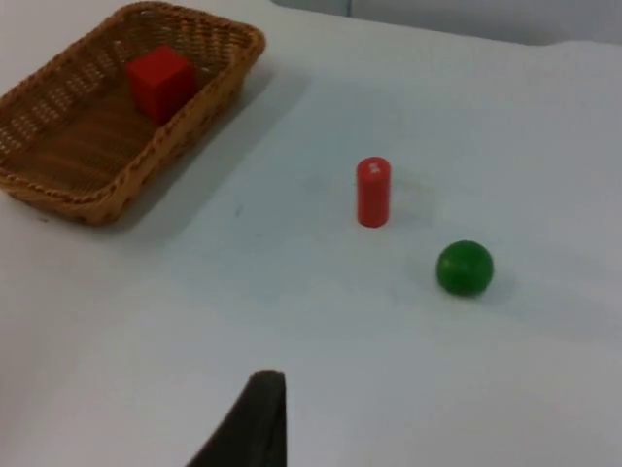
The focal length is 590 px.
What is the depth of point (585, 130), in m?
0.59
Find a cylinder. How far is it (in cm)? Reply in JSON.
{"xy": [374, 169], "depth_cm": 49.0}
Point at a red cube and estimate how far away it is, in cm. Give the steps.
Position in the image: (162, 78)
Endpoints: (136, 104), (182, 58)
Span in pixels = √((182 − 136)² + (104 − 58)²) = 65 px
Physical span ≈ 7.0 cm
Depth = focal length × physical span / span in pixels = 590 × 7.0 / 65 = 63.5 cm
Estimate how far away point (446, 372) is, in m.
0.43
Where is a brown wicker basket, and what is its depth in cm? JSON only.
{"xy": [81, 153], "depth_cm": 60.1}
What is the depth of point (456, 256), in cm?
45.6
